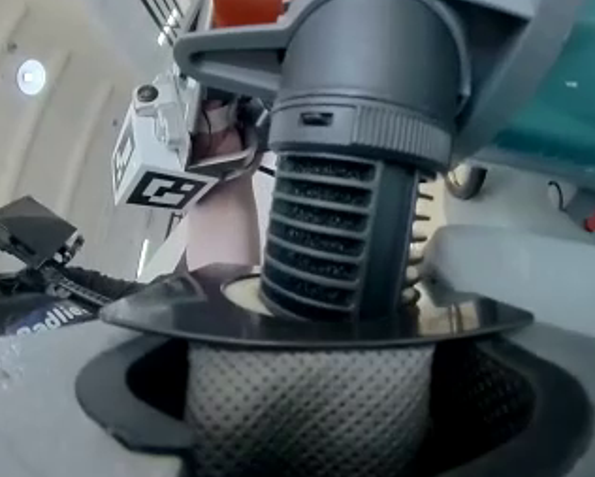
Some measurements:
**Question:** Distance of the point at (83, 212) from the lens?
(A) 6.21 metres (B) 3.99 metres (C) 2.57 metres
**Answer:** (A) 6.21 metres

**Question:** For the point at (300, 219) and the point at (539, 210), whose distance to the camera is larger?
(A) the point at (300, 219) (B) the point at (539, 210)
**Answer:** (B) the point at (539, 210)

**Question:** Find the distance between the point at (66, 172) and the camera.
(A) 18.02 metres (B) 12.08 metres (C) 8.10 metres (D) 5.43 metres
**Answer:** (D) 5.43 metres

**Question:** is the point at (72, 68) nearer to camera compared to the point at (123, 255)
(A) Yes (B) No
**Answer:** (A) Yes

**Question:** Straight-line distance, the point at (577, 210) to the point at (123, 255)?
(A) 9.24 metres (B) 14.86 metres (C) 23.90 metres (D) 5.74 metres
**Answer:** (A) 9.24 metres

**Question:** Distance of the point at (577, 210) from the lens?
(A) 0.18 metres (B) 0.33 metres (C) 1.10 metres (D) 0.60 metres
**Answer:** (B) 0.33 metres

